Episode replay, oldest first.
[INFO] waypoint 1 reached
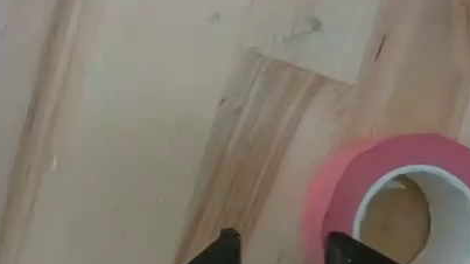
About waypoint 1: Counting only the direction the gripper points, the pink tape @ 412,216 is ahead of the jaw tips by 3.8 centimetres.
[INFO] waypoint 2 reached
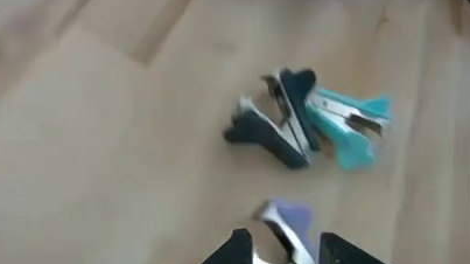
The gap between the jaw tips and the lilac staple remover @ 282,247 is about 9.8 centimetres.
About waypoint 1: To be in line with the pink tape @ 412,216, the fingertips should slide 5.2 centimetres to the right.
